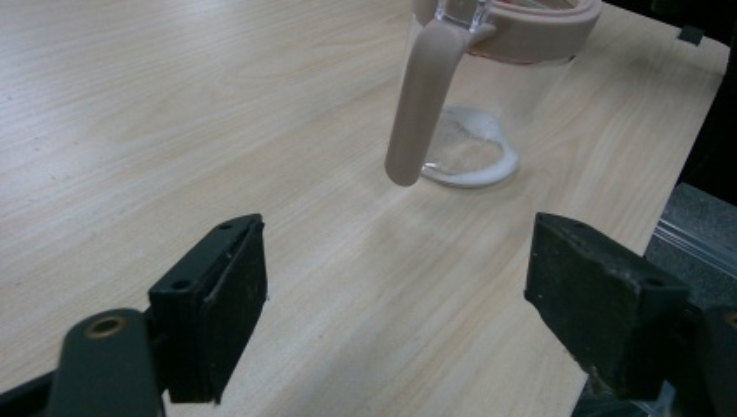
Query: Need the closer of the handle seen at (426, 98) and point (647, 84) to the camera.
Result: The handle seen at (426, 98)
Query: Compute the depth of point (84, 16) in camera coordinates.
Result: 28.7 cm
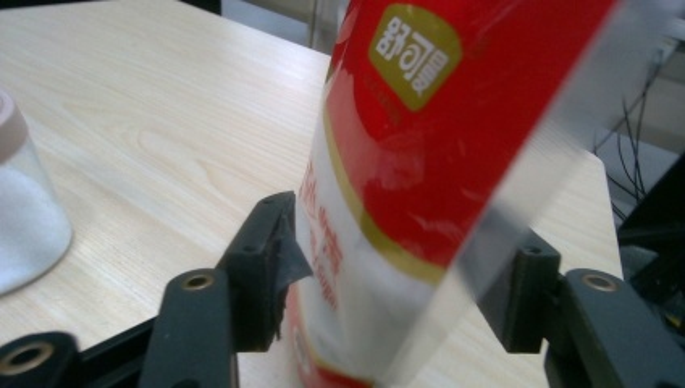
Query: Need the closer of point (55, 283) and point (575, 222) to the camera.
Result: Point (55, 283)
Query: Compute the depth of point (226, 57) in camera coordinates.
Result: 48.8 cm
